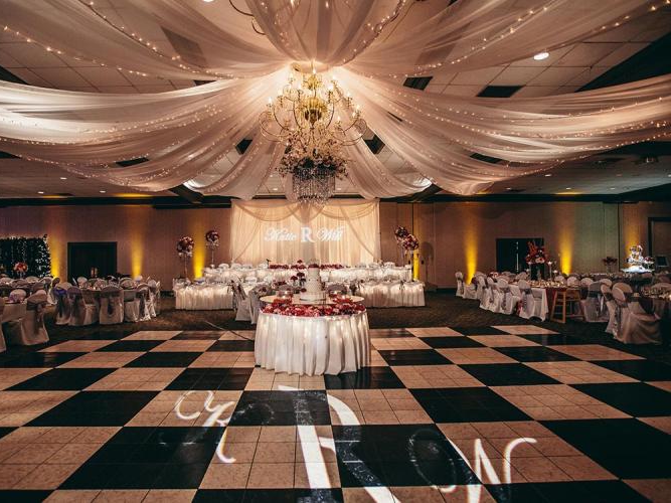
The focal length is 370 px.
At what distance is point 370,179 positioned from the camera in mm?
6532

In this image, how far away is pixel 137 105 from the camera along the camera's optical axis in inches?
112

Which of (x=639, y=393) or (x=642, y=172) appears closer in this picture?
(x=639, y=393)

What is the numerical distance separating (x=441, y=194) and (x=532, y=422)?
11096 mm

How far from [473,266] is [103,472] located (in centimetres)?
1366

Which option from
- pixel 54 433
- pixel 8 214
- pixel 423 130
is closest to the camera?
pixel 54 433

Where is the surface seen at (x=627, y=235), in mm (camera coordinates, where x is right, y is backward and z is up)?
(11218, -14952, 602)

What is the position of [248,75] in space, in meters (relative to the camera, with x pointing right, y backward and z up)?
(-0.63, -2.67, 1.28)

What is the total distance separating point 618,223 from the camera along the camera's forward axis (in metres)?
14.9

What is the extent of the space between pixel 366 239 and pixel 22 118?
39.7 ft

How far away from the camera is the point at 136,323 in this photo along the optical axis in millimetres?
7925

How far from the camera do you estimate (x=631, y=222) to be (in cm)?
1501

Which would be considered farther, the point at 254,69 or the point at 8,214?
the point at 8,214

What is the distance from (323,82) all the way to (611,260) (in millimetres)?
13246

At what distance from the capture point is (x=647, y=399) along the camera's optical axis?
3.81 meters

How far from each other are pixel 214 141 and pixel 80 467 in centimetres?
313

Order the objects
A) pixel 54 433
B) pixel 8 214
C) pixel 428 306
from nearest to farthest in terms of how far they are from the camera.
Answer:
1. pixel 54 433
2. pixel 428 306
3. pixel 8 214

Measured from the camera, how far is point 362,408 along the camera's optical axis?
137 inches

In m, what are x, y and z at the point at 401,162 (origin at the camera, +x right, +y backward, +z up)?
(1.60, -9.14, 2.17)

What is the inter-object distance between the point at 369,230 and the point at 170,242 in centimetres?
760

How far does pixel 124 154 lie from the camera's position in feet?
11.7

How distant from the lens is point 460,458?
2684 mm

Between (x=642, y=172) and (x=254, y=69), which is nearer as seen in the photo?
(x=254, y=69)
